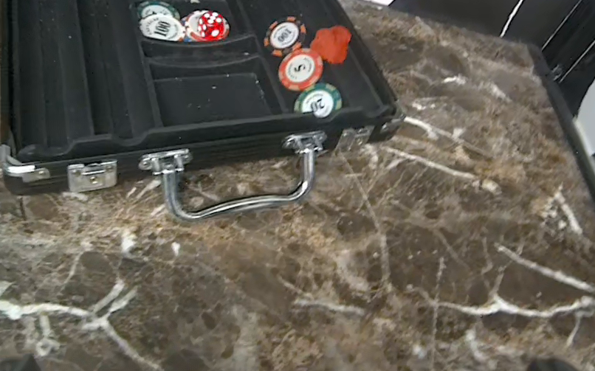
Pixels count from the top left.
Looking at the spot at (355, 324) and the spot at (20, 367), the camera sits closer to the spot at (20, 367).
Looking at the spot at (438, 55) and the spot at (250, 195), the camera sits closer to the spot at (250, 195).
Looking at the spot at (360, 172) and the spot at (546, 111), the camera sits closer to the spot at (360, 172).
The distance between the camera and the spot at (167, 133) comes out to 12.9 inches.
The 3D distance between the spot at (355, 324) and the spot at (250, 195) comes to 4.3 inches.
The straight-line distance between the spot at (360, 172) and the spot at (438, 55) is 7.9 inches.
